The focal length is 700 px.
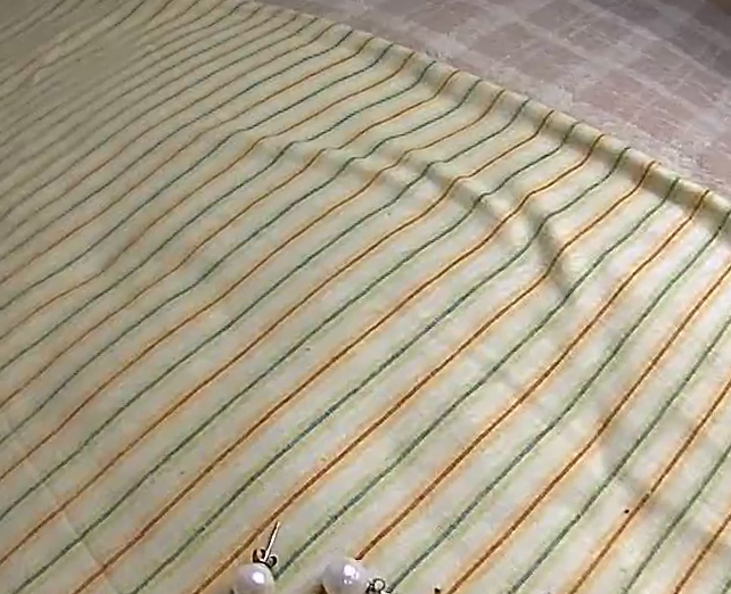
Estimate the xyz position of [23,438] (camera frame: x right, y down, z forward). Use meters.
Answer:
(-0.084, 0.031, 0.154)

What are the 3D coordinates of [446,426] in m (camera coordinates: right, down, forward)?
(0.018, 0.029, 0.154)

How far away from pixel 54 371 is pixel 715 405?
0.166 m

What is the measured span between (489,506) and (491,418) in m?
0.022

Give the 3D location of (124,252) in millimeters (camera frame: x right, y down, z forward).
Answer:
(-68, -15, 193)

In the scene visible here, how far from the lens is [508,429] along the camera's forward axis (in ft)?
0.504

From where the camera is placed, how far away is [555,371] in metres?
0.164

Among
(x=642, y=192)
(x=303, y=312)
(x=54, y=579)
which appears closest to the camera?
(x=54, y=579)

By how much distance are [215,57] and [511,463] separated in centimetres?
19.0

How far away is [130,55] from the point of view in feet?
0.863

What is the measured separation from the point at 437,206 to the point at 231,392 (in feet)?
0.262

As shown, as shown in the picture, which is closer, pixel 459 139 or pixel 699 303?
pixel 699 303

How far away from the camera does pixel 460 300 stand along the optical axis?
177 mm

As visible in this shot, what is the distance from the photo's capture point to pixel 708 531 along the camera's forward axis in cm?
13.6

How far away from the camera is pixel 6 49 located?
27.5 centimetres

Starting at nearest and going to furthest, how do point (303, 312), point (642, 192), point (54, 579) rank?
point (54, 579) → point (303, 312) → point (642, 192)

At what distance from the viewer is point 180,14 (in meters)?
0.283

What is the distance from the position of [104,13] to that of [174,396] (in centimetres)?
21.1

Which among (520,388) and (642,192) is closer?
(520,388)

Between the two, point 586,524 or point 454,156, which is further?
point 454,156

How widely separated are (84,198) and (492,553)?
16.0 centimetres

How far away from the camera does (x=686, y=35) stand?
284 millimetres

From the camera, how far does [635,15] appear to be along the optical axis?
0.292 metres
